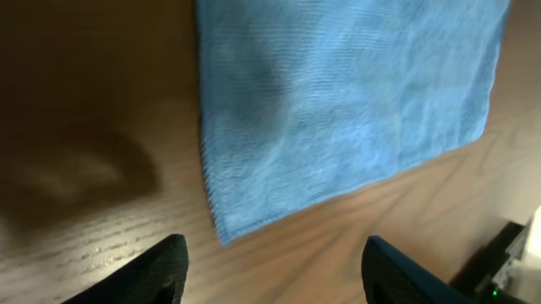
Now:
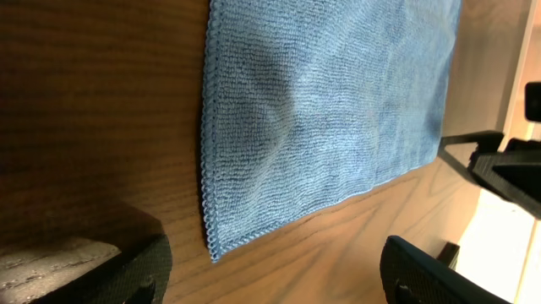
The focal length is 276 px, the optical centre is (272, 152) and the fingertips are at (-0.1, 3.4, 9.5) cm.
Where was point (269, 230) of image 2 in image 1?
[278, 218]
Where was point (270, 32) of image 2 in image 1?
[257, 44]
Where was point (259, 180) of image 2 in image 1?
[263, 176]
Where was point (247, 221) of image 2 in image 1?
[254, 211]
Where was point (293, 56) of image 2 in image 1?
[286, 61]
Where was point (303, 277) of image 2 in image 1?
[321, 257]
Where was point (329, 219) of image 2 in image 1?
[345, 205]
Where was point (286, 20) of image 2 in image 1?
[274, 29]
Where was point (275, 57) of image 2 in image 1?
[266, 66]
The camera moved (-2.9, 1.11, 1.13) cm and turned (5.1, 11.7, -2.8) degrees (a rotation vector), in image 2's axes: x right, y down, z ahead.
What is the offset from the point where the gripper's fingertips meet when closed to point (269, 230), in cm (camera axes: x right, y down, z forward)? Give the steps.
Same point in image 1: (278, 218)
Lens distortion: small
Without the rotation = (278, 218) rotated by (-5.1, -11.7, 2.8) degrees = (216, 245)
Parallax in x = 216 - 269 = -53 px
Pixels from centre = 216 - 272 = -56 px
Depth = (focal length × move right - pixels from centre × move ahead) / parallax = (276 × (-2.9) - (-56) × 1.13) / (-53) = (-800.4 - (-63.28)) / (-53) = -737.12 / (-53) = 13.9 cm
Right of the camera = (x - centre x) × depth / focal length = (269 - 272) × 13.9 / 276 = -0.2 cm
Down from the camera = (y - centre y) × depth / focal length = (230 - 152) × 13.9 / 276 = 3.9 cm
From the fingertips = (right, down, depth) - fingertips = (-0.2, 3.9, 13.9) - (-0.1, 3.4, 9.5) = (-0.1, 0.5, 4.4) cm
Would the fingertips close on that exact spot? no
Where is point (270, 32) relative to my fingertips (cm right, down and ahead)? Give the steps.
Same point in image 1: (257, 44)
Lens distortion: small
Without the rotation = (257, 44) rotated by (-5.1, -11.7, 2.8) degrees = (205, 67)
Parallax in x = 205 - 270 = -65 px
Pixels from centre = 205 - 272 = -67 px
Depth = (focal length × move right - pixels from centre × move ahead) / parallax = (276 × (-2.9) - (-67) × 1.13) / (-65) = (-800.4 - (-75.71)) / (-65) = -724.69 / (-65) = 11.1 cm
Right of the camera = (x - centre x) × depth / focal length = (270 - 272) × 11.1 / 276 = -0.1 cm
Down from the camera = (y - centre y) × depth / focal length = (32 - 152) × 11.1 / 276 = -4.8 cm
From the fingertips = (right, down, depth) - fingertips = (-0.1, -4.8, 11.1) - (-0.1, 3.4, 9.5) = (0.0, -8.2, 1.6) cm
Would the fingertips close on that exact spot? no
